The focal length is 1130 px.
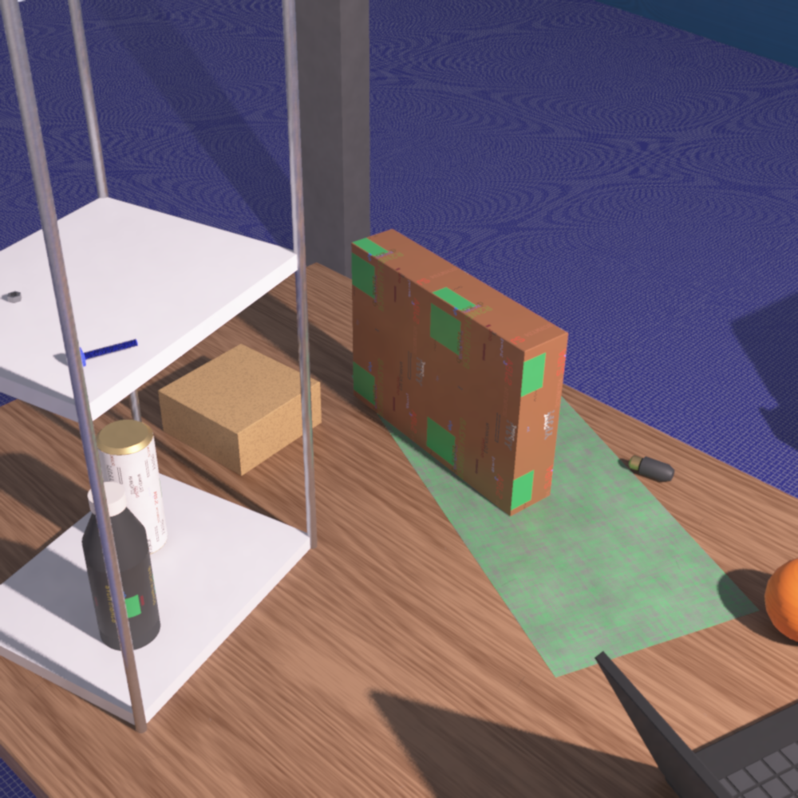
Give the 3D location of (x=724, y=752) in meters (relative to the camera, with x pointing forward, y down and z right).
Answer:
(0.932, 0.291, 0.268)

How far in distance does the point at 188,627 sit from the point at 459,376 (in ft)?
1.216

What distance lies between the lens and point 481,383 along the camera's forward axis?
114.5 centimetres

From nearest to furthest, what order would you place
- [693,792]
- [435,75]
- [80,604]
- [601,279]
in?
[693,792] < [80,604] < [601,279] < [435,75]

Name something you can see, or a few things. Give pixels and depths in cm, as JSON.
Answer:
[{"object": "bolt", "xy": [107, 349], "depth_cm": 81.5}, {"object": "plug", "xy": [652, 468], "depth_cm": 123.1}]

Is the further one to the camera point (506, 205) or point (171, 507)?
point (506, 205)

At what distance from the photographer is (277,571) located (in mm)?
1097

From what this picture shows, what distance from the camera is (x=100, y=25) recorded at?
5.012 m

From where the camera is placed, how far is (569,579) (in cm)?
111.2

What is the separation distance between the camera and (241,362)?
4.329 feet

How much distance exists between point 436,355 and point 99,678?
46.5cm

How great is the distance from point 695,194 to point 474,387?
269.5 cm

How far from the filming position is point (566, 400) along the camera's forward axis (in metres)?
1.364

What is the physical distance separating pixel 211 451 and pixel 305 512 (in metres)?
0.142

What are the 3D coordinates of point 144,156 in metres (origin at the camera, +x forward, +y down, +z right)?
(3.824, -0.817, -0.857)

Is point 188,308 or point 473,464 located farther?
point 473,464

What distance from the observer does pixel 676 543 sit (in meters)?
1.158

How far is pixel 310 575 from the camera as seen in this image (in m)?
1.114
